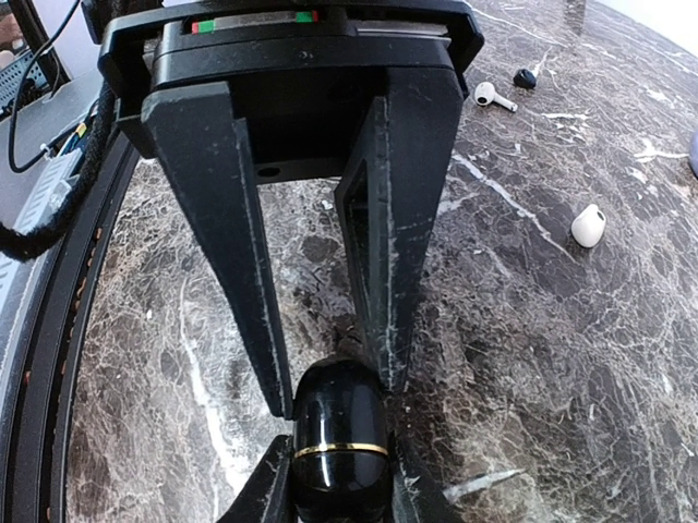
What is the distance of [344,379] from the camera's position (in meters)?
0.08

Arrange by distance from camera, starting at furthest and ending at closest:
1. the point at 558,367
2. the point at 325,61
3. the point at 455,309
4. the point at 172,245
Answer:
the point at 172,245, the point at 455,309, the point at 558,367, the point at 325,61

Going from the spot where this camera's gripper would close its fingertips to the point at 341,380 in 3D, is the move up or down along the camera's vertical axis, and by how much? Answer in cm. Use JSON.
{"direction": "up", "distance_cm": 2.4}

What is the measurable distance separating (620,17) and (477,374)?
0.65 m

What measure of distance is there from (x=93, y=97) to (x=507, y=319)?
0.53m

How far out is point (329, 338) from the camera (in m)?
0.14

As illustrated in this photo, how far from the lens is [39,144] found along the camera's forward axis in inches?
13.21

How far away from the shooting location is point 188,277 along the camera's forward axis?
0.572ft

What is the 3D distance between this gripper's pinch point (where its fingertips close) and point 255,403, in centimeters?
4.9

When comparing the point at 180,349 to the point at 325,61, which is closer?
the point at 325,61

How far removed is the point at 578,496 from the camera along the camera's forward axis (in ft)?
0.30

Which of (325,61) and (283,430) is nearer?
(325,61)

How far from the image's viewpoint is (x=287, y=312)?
155mm

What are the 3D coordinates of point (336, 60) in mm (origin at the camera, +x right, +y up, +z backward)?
(0, 43, -73)

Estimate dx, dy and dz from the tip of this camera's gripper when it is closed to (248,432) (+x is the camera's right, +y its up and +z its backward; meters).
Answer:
(-0.033, -0.010, -0.031)

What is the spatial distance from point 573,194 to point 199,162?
0.615ft

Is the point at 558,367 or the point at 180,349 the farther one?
the point at 180,349

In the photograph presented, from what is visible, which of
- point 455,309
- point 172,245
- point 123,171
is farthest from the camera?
point 123,171

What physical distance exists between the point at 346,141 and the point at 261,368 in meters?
0.07

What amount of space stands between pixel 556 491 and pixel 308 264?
0.451 ft

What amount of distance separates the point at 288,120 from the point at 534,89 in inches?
9.65

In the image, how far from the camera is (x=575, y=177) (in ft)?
0.59

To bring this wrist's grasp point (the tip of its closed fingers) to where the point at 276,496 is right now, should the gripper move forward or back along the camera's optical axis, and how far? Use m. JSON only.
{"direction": "back", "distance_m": 0.030}

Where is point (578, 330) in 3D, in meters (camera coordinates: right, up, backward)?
(0.097, -0.028, -0.128)

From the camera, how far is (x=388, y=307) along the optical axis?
3.30 inches

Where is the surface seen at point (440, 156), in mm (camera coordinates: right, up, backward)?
(23, 24, -79)

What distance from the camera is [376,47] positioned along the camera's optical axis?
0.07m
